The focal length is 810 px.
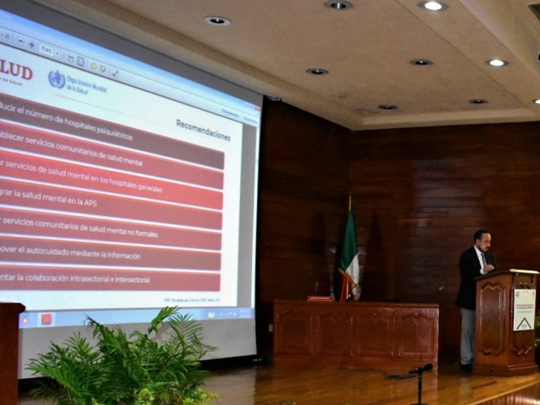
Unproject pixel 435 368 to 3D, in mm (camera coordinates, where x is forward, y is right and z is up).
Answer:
(7815, 1594, -1600)

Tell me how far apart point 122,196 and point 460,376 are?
350cm

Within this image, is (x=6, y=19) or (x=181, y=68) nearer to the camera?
(x=6, y=19)

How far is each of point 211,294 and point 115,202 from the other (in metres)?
1.51

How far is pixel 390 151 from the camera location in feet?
32.2

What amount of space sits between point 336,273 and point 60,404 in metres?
7.76

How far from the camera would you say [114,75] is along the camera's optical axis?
6.19 metres

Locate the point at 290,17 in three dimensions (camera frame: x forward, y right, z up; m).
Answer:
(6.04, 0.16, 1.38)

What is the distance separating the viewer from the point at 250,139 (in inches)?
311

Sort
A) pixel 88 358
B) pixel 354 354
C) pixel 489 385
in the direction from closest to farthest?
pixel 88 358 < pixel 489 385 < pixel 354 354

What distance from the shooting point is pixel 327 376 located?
7083 millimetres

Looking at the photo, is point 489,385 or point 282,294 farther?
point 282,294

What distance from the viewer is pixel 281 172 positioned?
8.59 m

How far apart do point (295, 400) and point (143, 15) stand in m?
3.04

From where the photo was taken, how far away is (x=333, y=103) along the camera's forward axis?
8833 mm

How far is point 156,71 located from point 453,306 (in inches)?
183

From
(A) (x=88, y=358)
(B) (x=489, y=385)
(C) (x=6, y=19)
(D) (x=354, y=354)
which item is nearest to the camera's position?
(A) (x=88, y=358)

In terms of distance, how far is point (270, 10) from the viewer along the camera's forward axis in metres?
5.92

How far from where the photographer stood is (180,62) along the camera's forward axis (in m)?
6.98

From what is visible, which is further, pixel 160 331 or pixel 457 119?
pixel 457 119

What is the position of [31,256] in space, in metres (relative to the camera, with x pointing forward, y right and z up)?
(5.47, -1.62, -0.37)

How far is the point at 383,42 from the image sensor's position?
21.7 ft

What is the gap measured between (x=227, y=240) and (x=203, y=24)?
213cm
